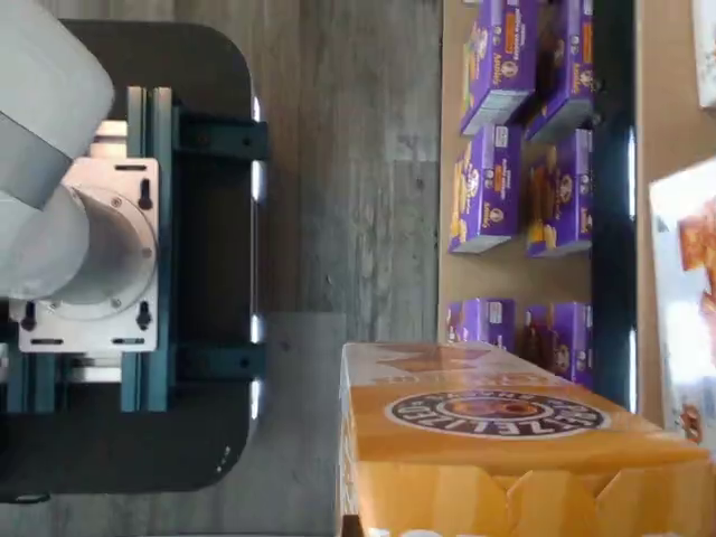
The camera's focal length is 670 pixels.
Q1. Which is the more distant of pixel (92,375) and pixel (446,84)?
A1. pixel (446,84)

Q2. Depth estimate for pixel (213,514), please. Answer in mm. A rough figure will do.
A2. about 1033 mm

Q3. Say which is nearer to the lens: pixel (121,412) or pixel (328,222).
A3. pixel (121,412)

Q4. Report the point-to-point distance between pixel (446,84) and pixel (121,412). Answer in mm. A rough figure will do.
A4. about 664 mm

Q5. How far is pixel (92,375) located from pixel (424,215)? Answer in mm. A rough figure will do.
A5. about 579 mm

